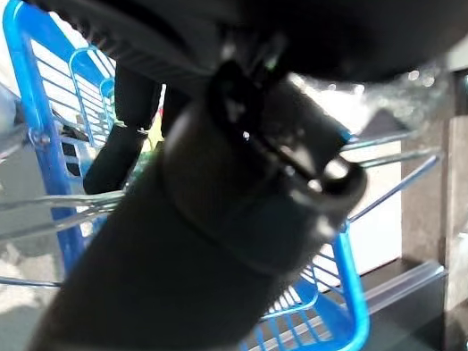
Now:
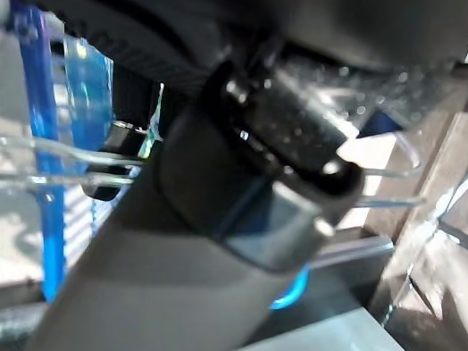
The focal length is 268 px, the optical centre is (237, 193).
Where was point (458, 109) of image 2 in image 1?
[451, 115]
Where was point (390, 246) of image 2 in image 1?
[440, 269]
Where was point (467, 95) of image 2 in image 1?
[454, 100]
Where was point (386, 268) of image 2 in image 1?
[445, 298]
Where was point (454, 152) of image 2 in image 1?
[464, 156]
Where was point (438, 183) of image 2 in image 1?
[462, 190]
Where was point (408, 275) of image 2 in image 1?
out of view
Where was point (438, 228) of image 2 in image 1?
out of view
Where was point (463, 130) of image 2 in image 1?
[463, 133]
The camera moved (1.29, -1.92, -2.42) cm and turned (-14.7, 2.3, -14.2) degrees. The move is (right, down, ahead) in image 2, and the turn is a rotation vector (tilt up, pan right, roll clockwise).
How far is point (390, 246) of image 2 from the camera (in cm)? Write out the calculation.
Match in image 1: (440, 269)
Lens distortion: small
Corrected for the turn = (440, 269) rotated by (14.7, -2.3, 14.2) degrees = (398, 240)
Shift in x = 398 - 390 = 8 px, too small to triangulate
Estimated depth ~ 86.3 cm
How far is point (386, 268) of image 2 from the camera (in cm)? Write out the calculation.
Match in image 1: (445, 298)
Lens distortion: small
Corrected for the turn = (445, 298) rotated by (14.7, -2.3, 14.2) degrees = (392, 264)
Shift in x = 392 - 386 = 6 px, too small to triangulate
Estimated depth ~ 91.1 cm
